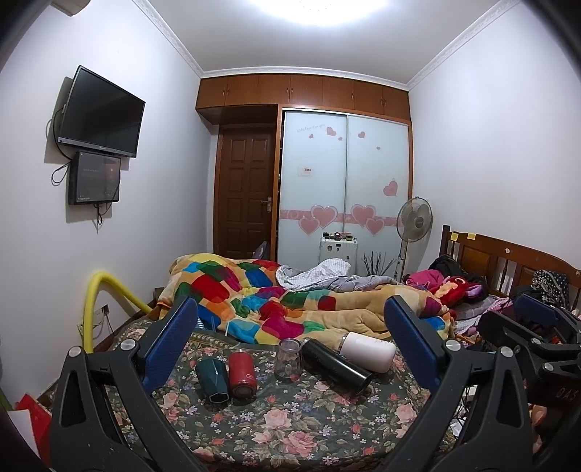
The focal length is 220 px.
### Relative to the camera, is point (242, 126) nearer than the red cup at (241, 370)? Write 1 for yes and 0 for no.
0

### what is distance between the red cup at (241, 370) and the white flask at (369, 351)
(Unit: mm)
Roughly 297 millimetres in a straight line.

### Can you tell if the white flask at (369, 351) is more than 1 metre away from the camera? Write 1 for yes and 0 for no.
0

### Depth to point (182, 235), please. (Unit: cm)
It's 229.5 centimetres away.

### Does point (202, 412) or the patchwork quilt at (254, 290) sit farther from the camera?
The farther one is the patchwork quilt at (254, 290).

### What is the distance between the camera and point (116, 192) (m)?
1.080 metres or so.

